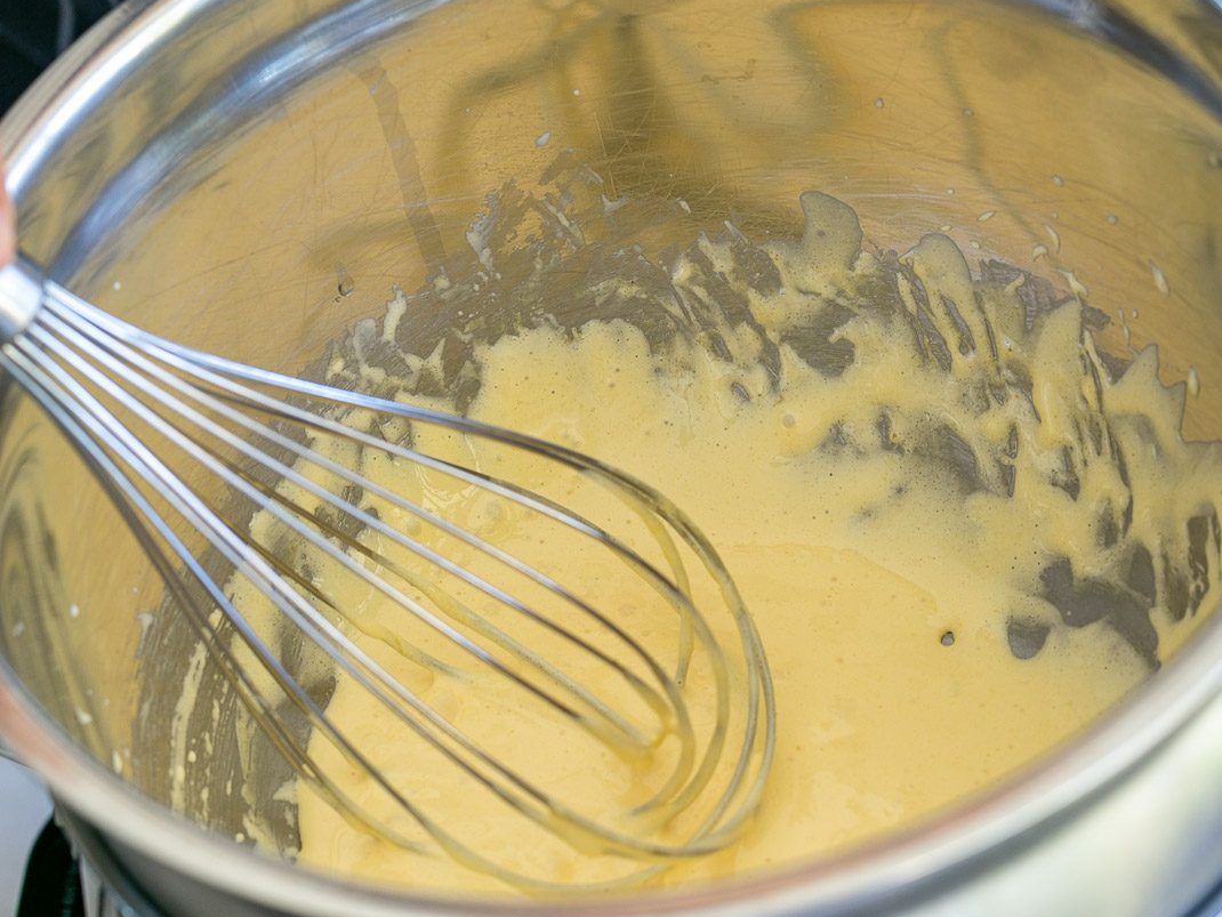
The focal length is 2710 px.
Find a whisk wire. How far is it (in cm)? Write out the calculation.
Pixel: (411, 584)
Endpoints: (0, 344), (754, 803)
Size in pixels = √((754 − 0)² + (803 − 344)²) = 883 px
Physical size ≈ 15.0 cm
Distance from the camera = focal length × physical size / size in pixels = 2710 × 15.0 / 883 = 46.0 cm
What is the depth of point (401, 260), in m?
0.496
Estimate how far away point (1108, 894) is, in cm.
33.4
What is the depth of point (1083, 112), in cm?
43.8
